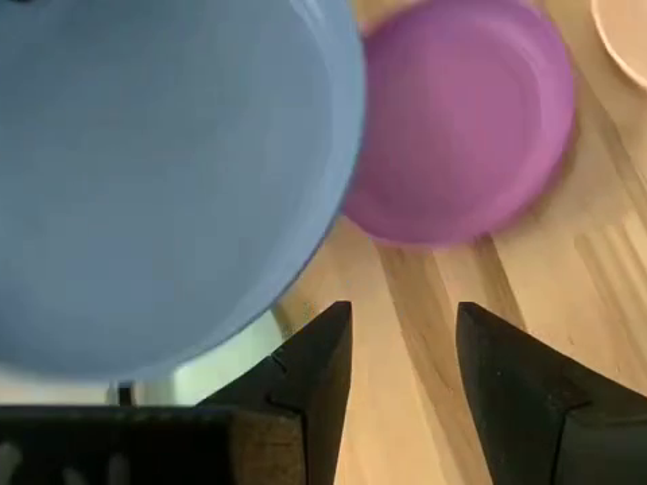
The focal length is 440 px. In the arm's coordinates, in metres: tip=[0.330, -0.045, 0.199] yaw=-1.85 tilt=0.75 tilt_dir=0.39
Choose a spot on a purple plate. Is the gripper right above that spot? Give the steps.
Purple plate: at (471, 88)
Spot straight below the gripper: (544, 333)
Error right in the image ≈ -0.035 m
Error up in the image ≈ 0.181 m
Image right, in the arm's axes = (cos(yaw), sin(yaw)) = (cos(-1.85), sin(-1.85)) = (-0.276, -0.961)
Image up, in the arm's axes = (-sin(yaw), cos(yaw)) = (0.961, -0.276)
Move = error right × image right + error up × image up = -0.035 × (-0.276, -0.961) + 0.181 × (0.961, -0.276) = (0.184, -0.016) m
Target = tip + move = (0.330, -0.045) + (0.184, -0.016) = (0.514, -0.061) m
Distance to move = √(0.184² + (-0.016)²) = 0.185 m
Lined up (within 0.02 m)? 0.185 ≥ 0.02, so no
